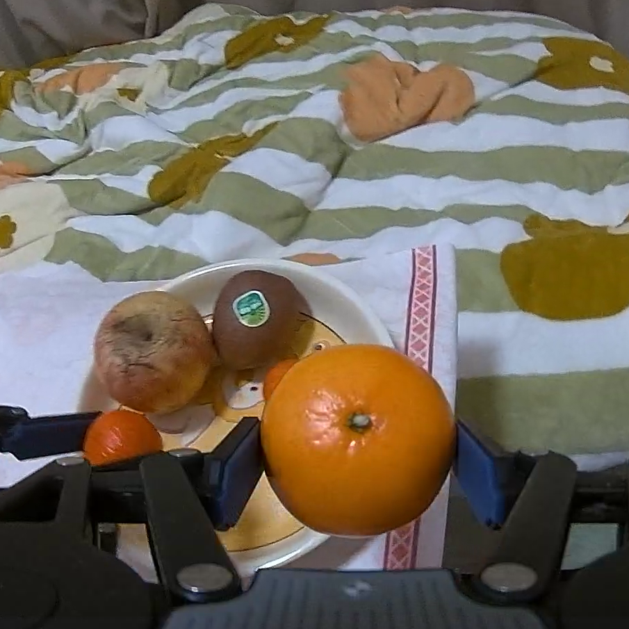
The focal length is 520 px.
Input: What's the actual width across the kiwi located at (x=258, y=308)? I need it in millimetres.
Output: 51 mm
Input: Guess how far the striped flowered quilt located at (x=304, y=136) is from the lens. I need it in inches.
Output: 28.3 in
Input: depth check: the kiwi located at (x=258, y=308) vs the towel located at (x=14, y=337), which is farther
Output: the towel
